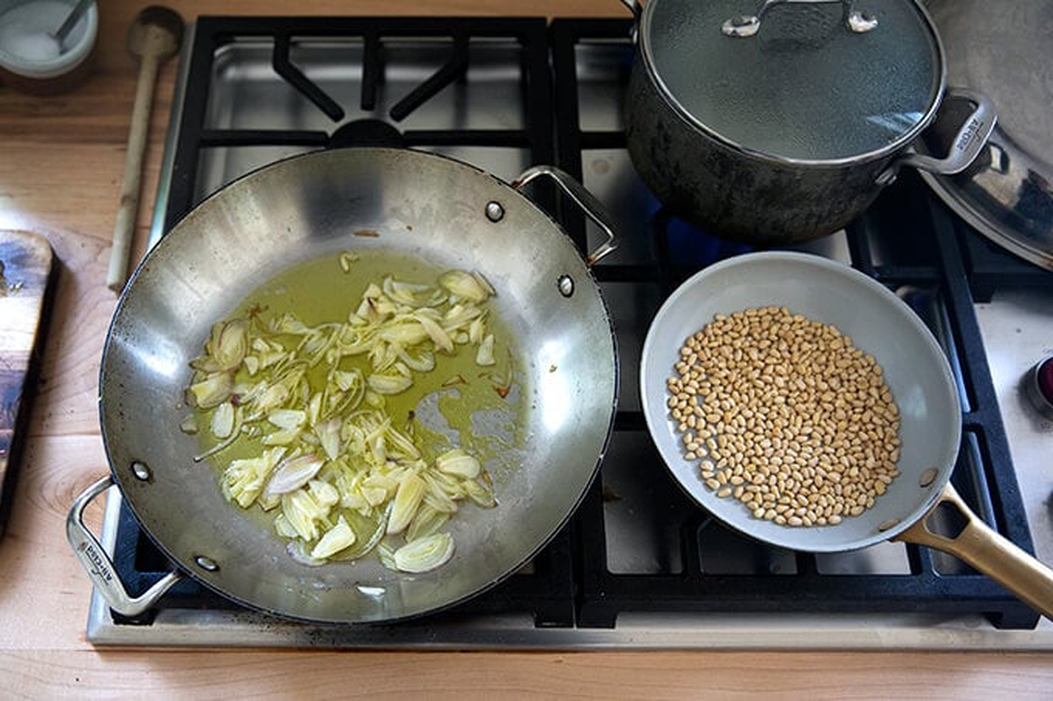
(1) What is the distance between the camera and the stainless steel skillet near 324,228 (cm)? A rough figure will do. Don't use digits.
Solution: one hundred centimetres
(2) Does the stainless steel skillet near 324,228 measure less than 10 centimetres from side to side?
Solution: no
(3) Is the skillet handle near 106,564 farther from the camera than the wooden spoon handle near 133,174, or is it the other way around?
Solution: the wooden spoon handle
